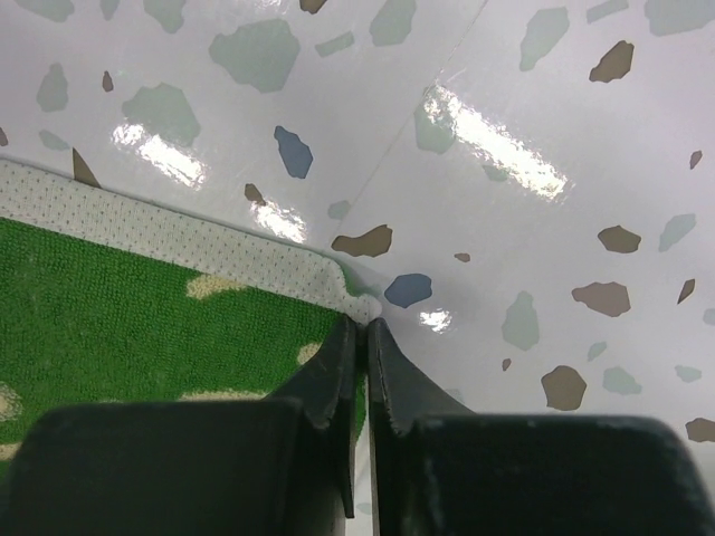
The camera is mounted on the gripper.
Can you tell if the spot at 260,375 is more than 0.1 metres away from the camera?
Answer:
Yes.
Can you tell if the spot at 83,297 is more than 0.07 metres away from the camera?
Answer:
Yes.
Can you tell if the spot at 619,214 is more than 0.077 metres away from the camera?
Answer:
Yes.
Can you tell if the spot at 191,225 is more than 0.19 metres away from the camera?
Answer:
No.
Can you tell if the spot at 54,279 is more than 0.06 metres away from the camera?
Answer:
Yes.
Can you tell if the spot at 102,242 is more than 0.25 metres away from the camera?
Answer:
No.
